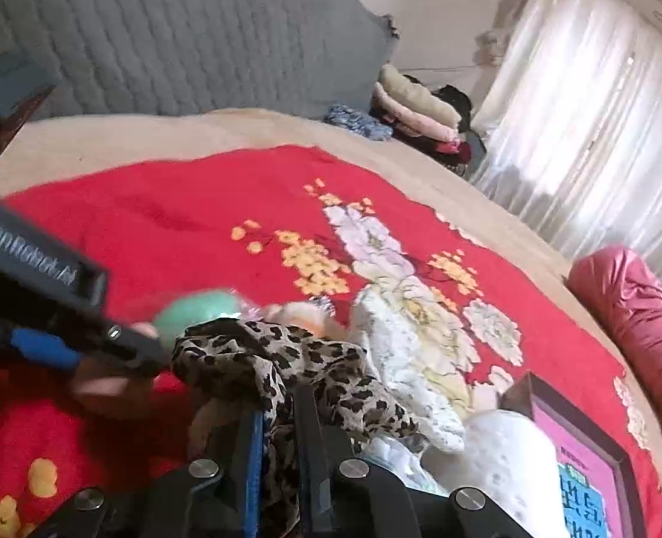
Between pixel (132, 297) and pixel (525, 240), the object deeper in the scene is pixel (525, 240).
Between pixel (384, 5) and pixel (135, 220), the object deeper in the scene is pixel (384, 5).
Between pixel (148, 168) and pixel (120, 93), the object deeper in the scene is pixel (120, 93).
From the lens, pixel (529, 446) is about 16cm away.
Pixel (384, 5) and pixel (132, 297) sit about 237cm from each other.
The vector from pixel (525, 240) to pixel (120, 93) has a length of 134cm.
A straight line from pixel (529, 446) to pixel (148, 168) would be 41cm long.
